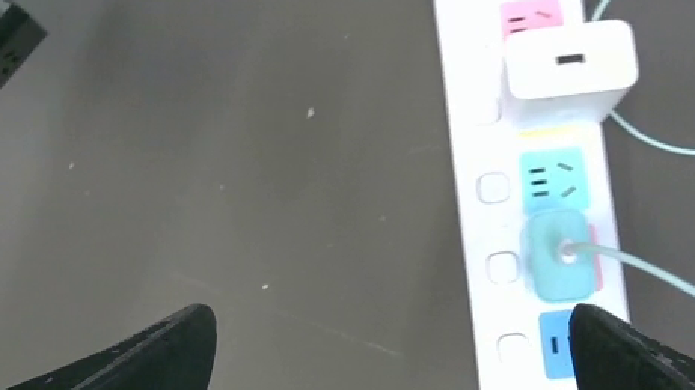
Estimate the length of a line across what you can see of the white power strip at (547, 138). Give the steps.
Physical size: about 7.8 cm
Edges: (452, 150), (601, 132)
Size in pixels = sqrt((601 - 452)^2 + (150 - 132)^2) = 150 px
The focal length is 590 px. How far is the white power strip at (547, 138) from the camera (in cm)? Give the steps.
Distance = focal length * physical size / size in pixels = 590 * 7.8 / 150 = 30.7 cm
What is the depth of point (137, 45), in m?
0.37
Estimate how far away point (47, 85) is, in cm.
37.7
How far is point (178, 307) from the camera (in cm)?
35.5
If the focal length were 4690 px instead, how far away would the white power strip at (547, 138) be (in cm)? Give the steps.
Distance = focal length * physical size / size in pixels = 4690 * 7.8 / 150 = 243.9 cm
